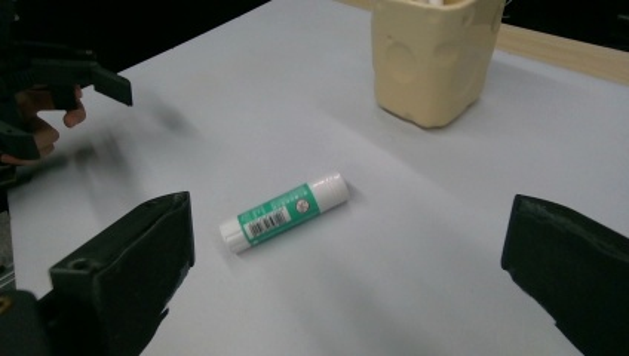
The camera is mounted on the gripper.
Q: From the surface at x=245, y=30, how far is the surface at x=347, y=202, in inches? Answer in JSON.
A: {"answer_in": 15.1}
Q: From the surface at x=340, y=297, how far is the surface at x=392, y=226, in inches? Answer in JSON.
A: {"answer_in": 2.5}
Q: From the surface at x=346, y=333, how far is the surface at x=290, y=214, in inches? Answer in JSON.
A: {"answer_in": 3.4}
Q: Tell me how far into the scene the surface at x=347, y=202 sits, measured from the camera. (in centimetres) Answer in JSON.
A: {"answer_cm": 25.4}
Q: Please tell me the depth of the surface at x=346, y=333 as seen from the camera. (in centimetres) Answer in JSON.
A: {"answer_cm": 19.1}
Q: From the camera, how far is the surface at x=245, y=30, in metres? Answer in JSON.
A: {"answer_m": 0.510}
